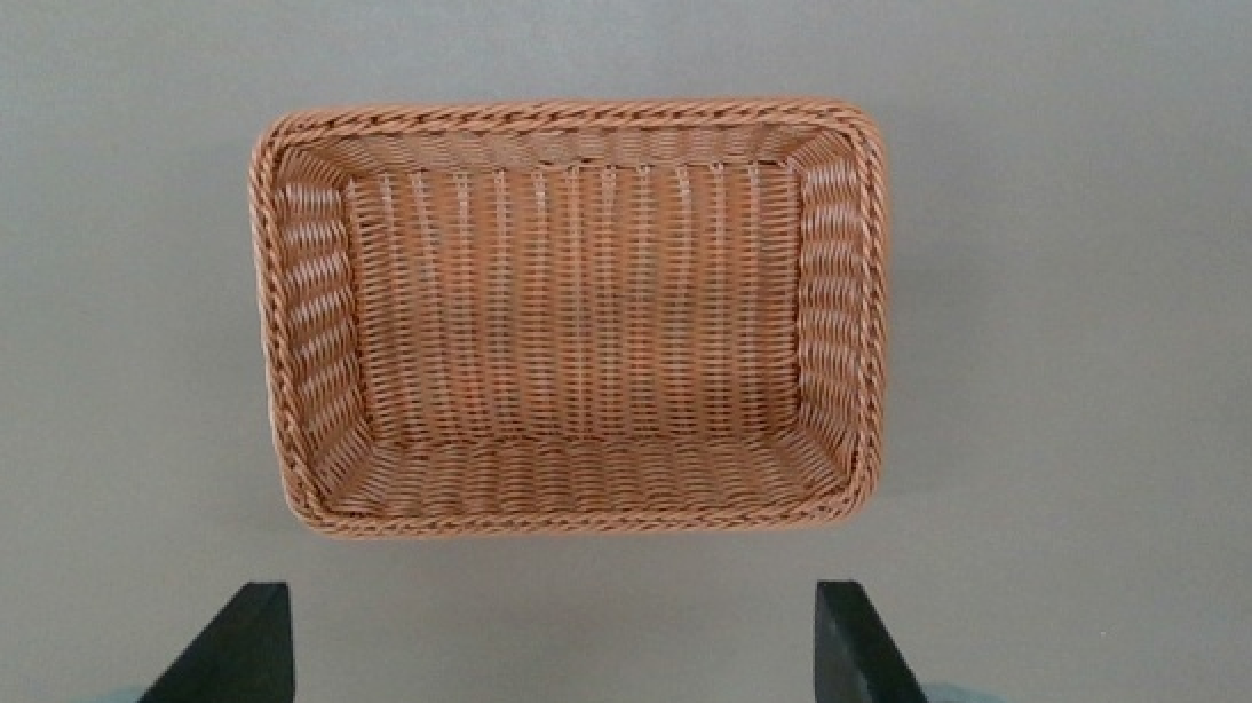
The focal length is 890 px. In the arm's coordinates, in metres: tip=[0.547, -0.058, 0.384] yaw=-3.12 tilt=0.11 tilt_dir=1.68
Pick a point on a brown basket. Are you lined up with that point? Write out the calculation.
Brown basket: pixel (559, 120)
Spot straight below the gripper: (588, 245)
Offset right in the image ~ -0.012 m
Offset up in the image ~ 0.076 m
Image right, in the arm's axes = (cos(yaw), sin(yaw)) = (cos(-3.12), sin(-3.12)) = (-1.000, -0.022)
Image up, in the arm's axes = (-sin(yaw), cos(yaw)) = (0.022, -1.000)
Move = offset right * image right + offset up * image up = -0.012 * (-1.000, -0.022) + 0.076 * (0.022, -1.000) = (0.014, -0.076) m
Target = tip + move = (0.547, -0.058) + (0.014, -0.076) = (0.561, -0.134) m
Distance to move = sqrt(0.014**2 + (-0.076)**2) = 0.077 m
Lined up (within 0.02 m)? 0.077 >= 0.02, so no
